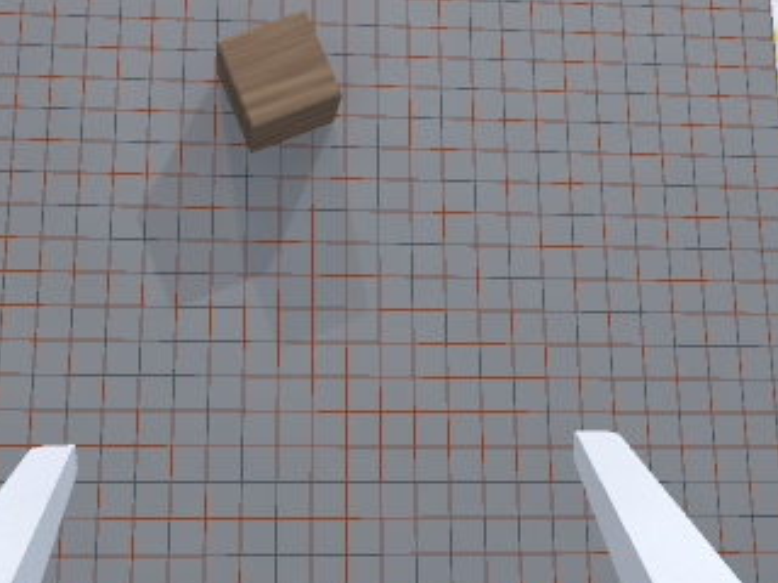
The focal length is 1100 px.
Q: Robot, how far forward along the approach axis is the block from your fingertips (millimetres)? No need to be exact. Just the number.
A: 291
Q: Is the gripper lined up with the block to within 38 mm? (yes/no)
A: yes
Q: Relative to the hand, does the spot at x=647, y=144 fall on the left or right?
A: right
Q: Quick one: fingertip distance to the spot at x=664, y=78 (millimetres)? No need to be exact. Just the number.
A: 381
Q: Along the gripper's pointing direction, would the spot at x=647, y=144 lie beyond a 660 mm advance? (yes/no)
A: no
